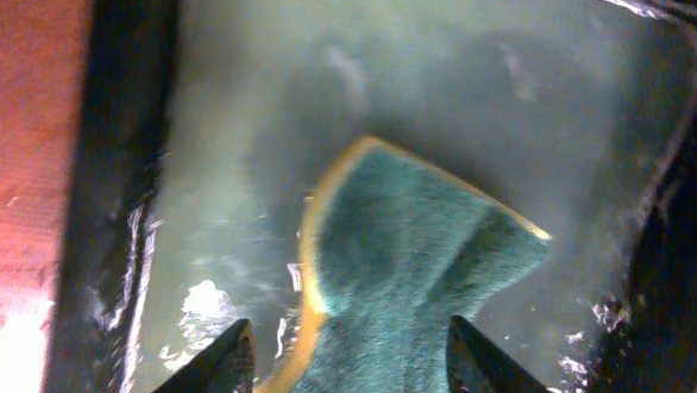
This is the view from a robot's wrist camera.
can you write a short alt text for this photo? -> a gripper reaches toward a green cloth with an orange-tan edge lying on a shiny dark grey surface.
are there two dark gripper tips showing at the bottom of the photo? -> yes, two dark tips poke in from the bottom edge.
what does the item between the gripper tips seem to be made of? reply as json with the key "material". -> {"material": "fabric"}
Is the point at <412, 273> more than 20 cm from where the picture was taken? (yes/no) -> no
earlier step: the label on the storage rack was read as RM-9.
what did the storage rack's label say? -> RM-9
Where along the depth axis is the point at <447, 83>, counting from the camera? Answer in a sentence. -> It's about 13.6 cm away.
